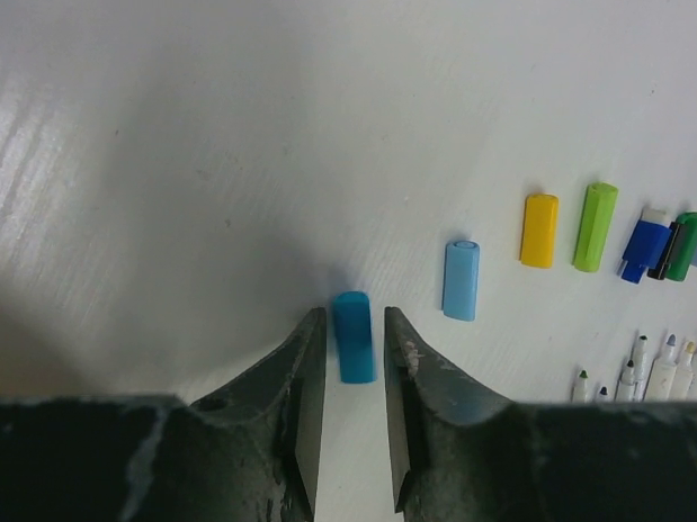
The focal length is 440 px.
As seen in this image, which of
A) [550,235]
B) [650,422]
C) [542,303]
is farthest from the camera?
[542,303]

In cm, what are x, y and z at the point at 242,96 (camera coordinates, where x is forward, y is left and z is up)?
(11.7, 2.8, 4.4)

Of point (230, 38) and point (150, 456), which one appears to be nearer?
point (150, 456)

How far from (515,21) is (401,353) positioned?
0.415 ft

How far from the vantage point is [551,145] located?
179 mm

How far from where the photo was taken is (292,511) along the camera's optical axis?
0.262 feet

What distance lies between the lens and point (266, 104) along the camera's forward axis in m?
0.121

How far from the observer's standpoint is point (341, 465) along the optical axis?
0.585ft

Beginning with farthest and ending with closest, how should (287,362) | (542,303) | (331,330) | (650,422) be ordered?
(542,303) > (331,330) > (287,362) > (650,422)

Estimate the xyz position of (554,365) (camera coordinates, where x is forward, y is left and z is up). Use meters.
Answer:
(0.232, -0.111, -0.056)

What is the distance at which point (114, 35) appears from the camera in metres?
0.100

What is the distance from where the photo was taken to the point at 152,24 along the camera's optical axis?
4.05 inches

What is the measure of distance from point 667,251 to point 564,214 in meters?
0.087

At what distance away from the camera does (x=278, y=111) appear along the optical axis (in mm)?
123

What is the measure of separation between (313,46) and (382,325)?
3.84 inches

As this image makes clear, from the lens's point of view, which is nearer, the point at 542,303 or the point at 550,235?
the point at 550,235

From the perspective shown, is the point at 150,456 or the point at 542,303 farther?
the point at 542,303

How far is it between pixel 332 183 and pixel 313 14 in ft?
0.156

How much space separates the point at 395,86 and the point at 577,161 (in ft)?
0.334

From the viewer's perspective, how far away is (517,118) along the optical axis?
0.546 feet

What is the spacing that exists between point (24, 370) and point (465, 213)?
0.481 ft

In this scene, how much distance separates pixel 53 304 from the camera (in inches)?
4.38

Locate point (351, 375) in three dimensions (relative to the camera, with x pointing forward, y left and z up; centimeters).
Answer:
(15.5, -0.1, -4.0)
